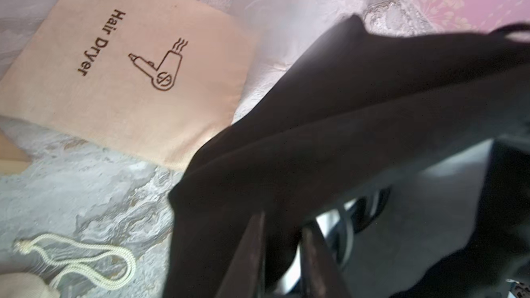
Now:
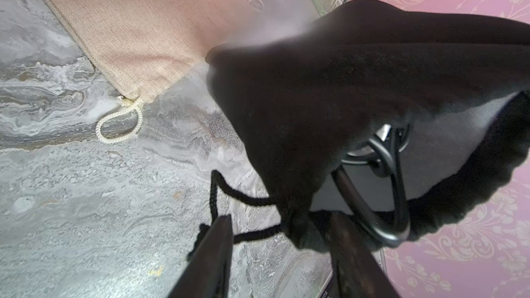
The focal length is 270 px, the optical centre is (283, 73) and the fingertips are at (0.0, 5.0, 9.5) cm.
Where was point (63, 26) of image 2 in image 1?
[134, 158]
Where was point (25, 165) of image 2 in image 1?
[163, 252]
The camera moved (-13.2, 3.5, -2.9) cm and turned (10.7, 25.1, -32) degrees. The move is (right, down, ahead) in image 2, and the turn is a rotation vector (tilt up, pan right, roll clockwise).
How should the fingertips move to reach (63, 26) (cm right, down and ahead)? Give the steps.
Same point in image 1: (134, 158)
Lens distortion: small
Corrected for the turn = (134, 158) rotated by (-10.7, -25.1, 32) degrees = (-168, 79)
Disparity in x = -168 - 63 = -231 px
Pixels from centre = -168 - 283 = -451 px
Depth = (focal length * move right - pixels from centre * move ahead) / disparity = (270 * (-13.2) - (-451) * (-2.9)) / (-231) = (-3564 - 1307.9) / (-231) = -4871.9 / (-231) = 21.1 cm
Right of the camera ~ -17.2 cm
Down from the camera ~ -3.4 cm
From the fingertips = (right, down, depth) - fingertips = (-17.2, -3.4, 21.1) - (0.0, 5.0, 9.5) = (-17.2, -8.4, 11.6) cm
Would the fingertips close on that exact spot? no
